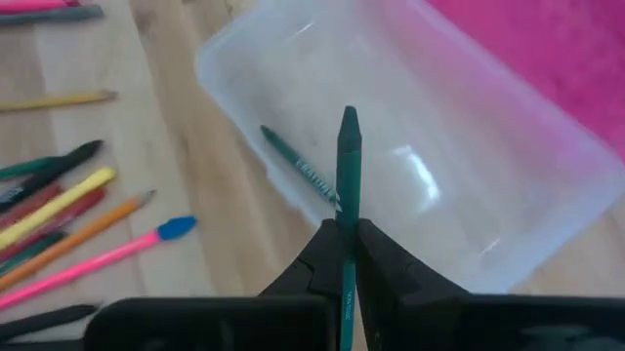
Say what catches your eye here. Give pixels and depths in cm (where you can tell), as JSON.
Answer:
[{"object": "clear box", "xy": [509, 209]}, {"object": "green pencil", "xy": [348, 170], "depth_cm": 9.4}]

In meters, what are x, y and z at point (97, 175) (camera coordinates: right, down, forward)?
(-0.153, -0.001, 0.222)

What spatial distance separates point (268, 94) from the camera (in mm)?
227

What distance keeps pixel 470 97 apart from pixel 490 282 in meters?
0.11

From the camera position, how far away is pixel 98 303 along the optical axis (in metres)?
0.20

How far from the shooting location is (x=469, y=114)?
201mm

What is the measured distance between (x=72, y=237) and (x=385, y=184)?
0.21m

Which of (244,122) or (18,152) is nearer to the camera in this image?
(244,122)

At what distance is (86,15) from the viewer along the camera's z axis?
0.27m

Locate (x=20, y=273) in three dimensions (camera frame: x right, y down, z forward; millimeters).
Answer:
(-198, 65, 213)

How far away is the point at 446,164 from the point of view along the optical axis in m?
0.20

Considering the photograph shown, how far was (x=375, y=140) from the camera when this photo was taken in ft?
0.68

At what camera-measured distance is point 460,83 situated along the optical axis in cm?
20.2

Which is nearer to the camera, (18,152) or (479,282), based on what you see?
(479,282)

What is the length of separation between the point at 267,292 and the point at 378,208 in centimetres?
14.3

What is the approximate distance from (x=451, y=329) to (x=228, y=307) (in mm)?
28

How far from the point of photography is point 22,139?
0.813 ft
